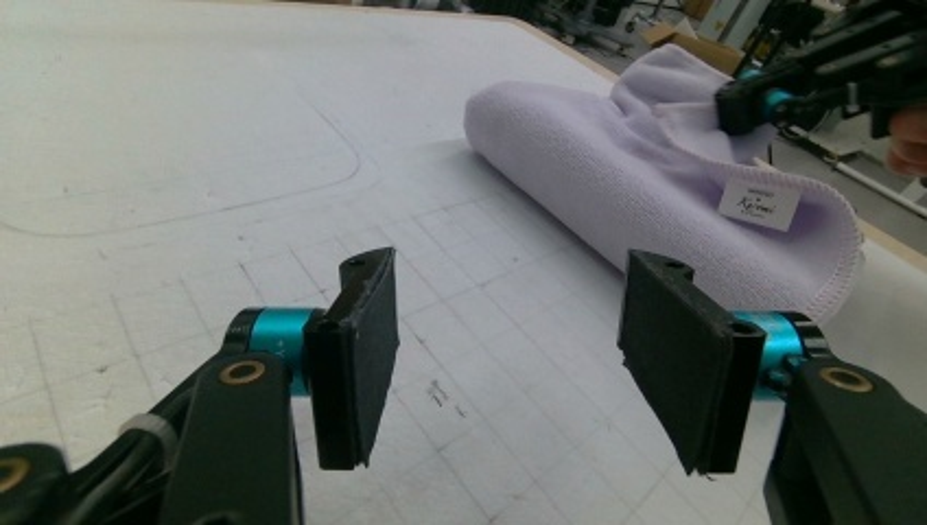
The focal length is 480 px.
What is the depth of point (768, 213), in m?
0.209
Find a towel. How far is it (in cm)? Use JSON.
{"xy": [611, 154], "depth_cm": 22.6}
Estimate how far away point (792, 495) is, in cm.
6.7
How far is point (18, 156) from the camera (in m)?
0.181
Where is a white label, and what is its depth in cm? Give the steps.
Position in the image: (761, 202)
Edge pixels: (754, 222), (762, 188)
Size in pixels = sqrt((762 - 754)^2 + (222 - 188)^2) = 35 px
True size: about 1.5 cm
Distance = focal length * true size / size in pixels = 480 * 1.5 / 35 = 20.6 cm
